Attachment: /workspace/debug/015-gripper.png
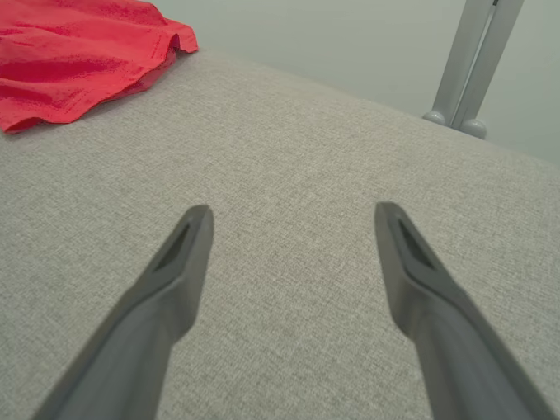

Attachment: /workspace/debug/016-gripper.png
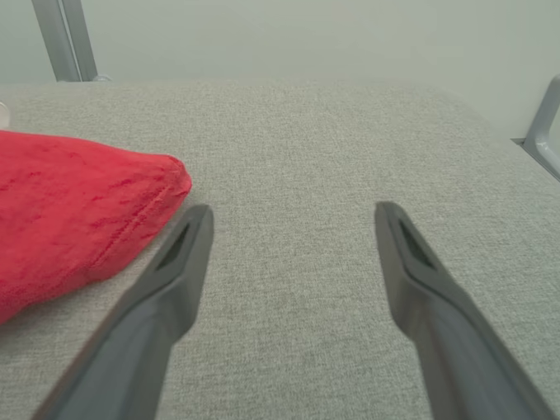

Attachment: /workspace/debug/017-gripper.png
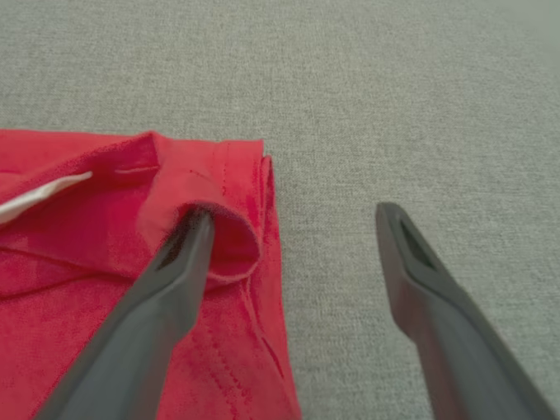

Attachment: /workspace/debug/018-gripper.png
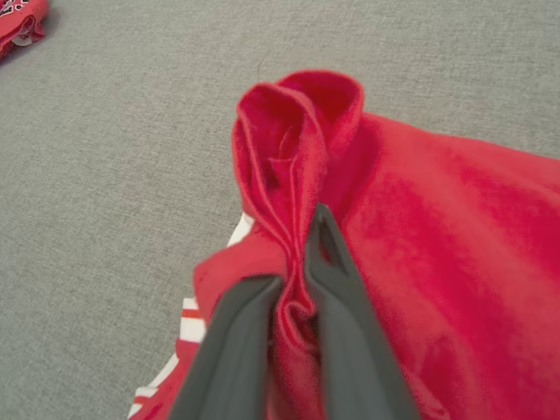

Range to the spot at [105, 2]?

387 mm.

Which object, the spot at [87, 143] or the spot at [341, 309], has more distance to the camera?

The spot at [87, 143].

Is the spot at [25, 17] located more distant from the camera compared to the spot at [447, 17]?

Yep.

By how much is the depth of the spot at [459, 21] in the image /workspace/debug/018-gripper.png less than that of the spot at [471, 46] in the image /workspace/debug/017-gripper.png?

43 mm.

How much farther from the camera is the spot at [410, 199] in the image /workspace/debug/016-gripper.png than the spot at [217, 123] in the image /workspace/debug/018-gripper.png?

49 mm.

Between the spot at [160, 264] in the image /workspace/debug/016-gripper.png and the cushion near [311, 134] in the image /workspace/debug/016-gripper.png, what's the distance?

274 mm.

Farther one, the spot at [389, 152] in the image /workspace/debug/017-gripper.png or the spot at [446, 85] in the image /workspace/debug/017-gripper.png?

The spot at [446, 85] in the image /workspace/debug/017-gripper.png.

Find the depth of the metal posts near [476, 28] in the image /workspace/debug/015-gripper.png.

589 mm.

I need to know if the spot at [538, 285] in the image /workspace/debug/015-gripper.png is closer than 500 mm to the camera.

Yep.

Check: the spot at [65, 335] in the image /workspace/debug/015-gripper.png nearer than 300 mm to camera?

Yep.

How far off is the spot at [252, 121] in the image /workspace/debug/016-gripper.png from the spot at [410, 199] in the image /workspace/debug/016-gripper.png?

151 mm.

